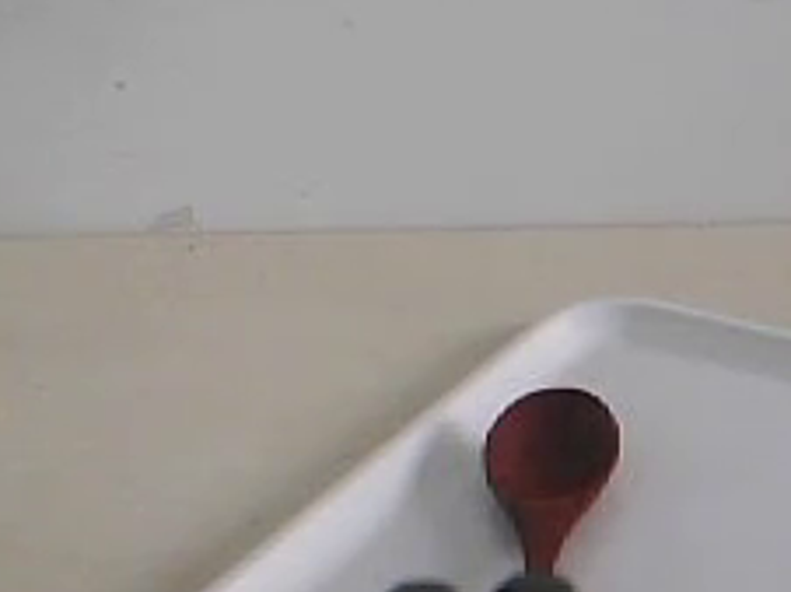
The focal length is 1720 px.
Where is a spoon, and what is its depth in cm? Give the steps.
Pixel: (551, 450)
Edge pixels: (488, 436), (592, 502)
Apparent size = √((592 − 488)² + (502 − 436)²) = 123 px
Actual size ≈ 3.9 cm
Distance from the camera = focal length × actual size ÷ apparent size = 1720 × 3.9 ÷ 123 = 54.5 cm
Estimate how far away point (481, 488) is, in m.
0.534
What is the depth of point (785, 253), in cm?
67.4
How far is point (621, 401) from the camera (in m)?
0.578
